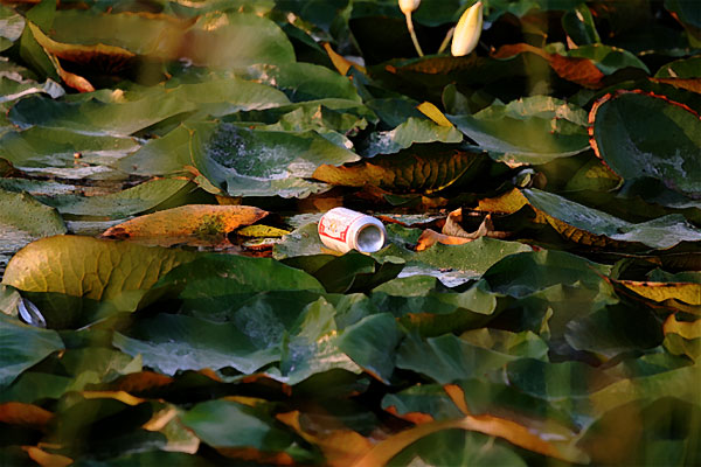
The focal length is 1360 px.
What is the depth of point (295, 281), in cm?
189.1
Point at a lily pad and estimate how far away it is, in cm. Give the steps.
Location: (262, 159)
Edges: (192, 153), (356, 159)
Apparent span = √((356 − 192)² + (159 − 153)²) = 164 px
True span ≈ 30.2 cm
Distance from the camera = focal length × true span / apparent span = 1360 × 30.2 / 164 = 250.4 cm
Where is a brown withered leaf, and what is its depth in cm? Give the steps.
Location: (402, 171)
Edges: (313, 176), (480, 159)
Apparent span = √((480 − 313)² + (176 − 159)²) = 168 px
True span ≈ 30.0 cm
Distance from the camera = focal length × true span / apparent span = 1360 × 30.0 / 168 = 242.9 cm
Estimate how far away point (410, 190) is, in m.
2.462
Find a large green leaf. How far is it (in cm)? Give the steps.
Location: (143, 106)
Edges: (12, 120), (280, 92)
Apparent span = √((280 − 12)² + (120 − 92)²) = 269 px
True span ≈ 55.4 cm
Distance from the camera = focal length × true span / apparent span = 1360 × 55.4 / 269 = 280.1 cm
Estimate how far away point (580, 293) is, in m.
1.872
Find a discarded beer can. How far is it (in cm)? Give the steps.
Location: (351, 231)
Edges: (319, 224), (384, 237)
Apparent span = √((384 − 319)² + (237 − 224)²) = 66 px
True span ≈ 10.6 cm
Distance from the camera = focal length × true span / apparent span = 1360 × 10.6 / 66 = 218.4 cm
